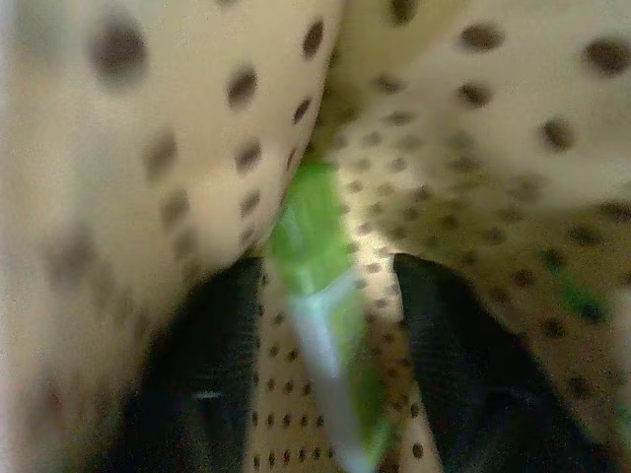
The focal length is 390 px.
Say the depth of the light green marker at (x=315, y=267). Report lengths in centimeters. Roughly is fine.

From the lens, the light green marker at (x=315, y=267) is about 11 centimeters away.

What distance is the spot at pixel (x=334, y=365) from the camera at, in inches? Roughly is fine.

Looking through the camera, the spot at pixel (x=334, y=365) is about 5 inches away.

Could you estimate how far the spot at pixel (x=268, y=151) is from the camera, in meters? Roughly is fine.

The depth of the spot at pixel (x=268, y=151) is 0.07 meters.

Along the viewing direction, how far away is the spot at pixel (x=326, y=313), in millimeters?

The spot at pixel (x=326, y=313) is at a depth of 114 millimeters.

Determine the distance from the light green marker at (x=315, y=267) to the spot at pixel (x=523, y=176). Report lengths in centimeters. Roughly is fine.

The segment joining the light green marker at (x=315, y=267) and the spot at pixel (x=523, y=176) has a length of 6 centimeters.

